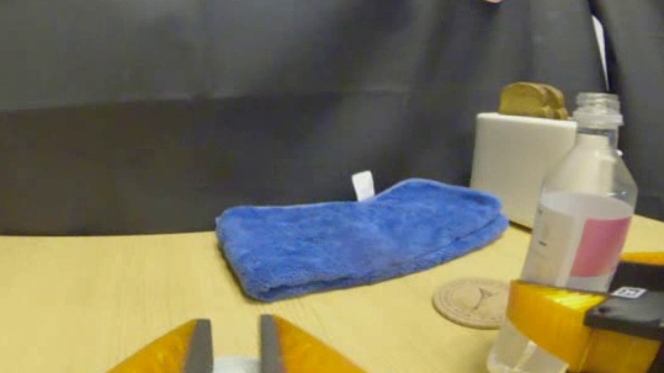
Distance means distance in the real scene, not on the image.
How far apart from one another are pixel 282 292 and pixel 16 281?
10.64 inches

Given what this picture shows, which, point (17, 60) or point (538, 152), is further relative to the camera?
point (538, 152)

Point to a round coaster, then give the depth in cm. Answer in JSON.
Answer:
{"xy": [471, 302], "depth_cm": 34.0}

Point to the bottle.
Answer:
(575,238)

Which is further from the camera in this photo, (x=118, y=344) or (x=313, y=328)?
(x=313, y=328)

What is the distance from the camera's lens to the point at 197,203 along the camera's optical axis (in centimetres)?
48.9

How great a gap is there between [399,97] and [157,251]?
0.417m

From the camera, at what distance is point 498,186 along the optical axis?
0.591 meters

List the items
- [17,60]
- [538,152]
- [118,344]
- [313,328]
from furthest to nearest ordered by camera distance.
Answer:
[538,152] > [17,60] > [313,328] > [118,344]

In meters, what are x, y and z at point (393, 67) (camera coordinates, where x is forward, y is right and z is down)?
(0.557, 0.098, -0.196)

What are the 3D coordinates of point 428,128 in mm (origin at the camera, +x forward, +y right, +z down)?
(614, 157, -101)

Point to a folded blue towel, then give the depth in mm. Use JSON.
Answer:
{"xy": [357, 233], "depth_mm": 449}

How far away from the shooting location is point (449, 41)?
1.951ft

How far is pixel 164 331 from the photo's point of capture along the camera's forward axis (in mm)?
271

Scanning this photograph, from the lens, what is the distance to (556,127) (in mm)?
478

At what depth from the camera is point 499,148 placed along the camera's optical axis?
582mm

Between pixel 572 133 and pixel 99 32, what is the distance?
24.47 inches

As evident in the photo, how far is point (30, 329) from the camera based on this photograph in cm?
22.5

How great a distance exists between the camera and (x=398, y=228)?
1.576 feet

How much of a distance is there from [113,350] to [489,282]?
35.2 cm
